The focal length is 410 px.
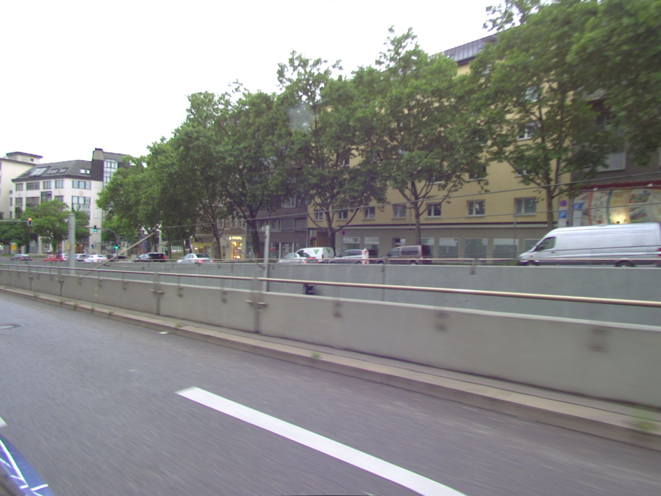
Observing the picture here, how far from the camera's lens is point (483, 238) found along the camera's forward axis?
112ft

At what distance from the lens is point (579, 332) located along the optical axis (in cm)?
1128

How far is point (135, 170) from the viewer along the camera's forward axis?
204ft

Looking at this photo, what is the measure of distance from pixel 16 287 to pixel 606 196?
3404 cm

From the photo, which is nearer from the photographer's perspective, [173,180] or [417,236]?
[417,236]

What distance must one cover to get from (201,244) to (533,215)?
1980 inches

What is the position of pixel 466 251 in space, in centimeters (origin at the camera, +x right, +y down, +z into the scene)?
(1171, 24, 3535)

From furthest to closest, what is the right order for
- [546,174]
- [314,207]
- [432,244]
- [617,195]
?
[314,207] → [432,244] → [617,195] → [546,174]

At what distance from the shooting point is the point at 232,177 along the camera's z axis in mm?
45287

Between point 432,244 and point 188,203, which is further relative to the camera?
point 188,203

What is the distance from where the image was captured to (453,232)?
3606cm

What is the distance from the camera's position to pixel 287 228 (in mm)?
52118

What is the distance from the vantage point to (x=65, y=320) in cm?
965

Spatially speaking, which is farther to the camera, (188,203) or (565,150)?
(188,203)

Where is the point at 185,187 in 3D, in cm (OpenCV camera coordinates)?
(-1780, -721, 5078)

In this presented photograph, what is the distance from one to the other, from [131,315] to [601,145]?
88.1 feet

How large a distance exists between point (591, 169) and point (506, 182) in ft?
26.4

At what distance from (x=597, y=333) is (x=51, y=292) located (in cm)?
1686

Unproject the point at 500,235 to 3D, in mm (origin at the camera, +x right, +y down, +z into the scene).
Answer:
(13712, -989, 33156)

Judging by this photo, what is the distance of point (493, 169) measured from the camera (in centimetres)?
3353

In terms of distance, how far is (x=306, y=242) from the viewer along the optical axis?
49.3 m

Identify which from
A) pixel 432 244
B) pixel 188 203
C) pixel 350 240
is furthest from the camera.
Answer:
pixel 188 203

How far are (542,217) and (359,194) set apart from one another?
13.9 meters
